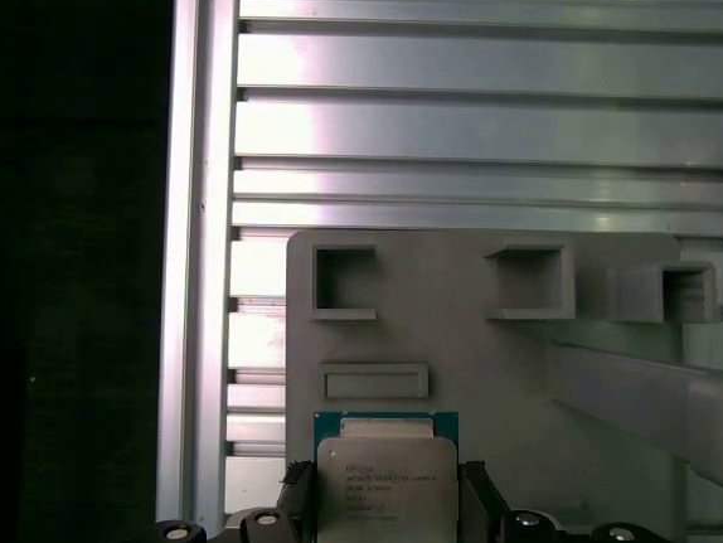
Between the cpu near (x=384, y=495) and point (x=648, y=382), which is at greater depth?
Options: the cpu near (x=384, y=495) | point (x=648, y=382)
point (x=648, y=382)

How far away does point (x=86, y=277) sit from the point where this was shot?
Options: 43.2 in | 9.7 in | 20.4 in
43.2 in

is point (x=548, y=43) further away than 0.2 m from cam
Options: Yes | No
Yes

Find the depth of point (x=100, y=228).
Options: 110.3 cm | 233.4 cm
110.3 cm

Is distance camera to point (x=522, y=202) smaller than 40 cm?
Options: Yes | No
Yes

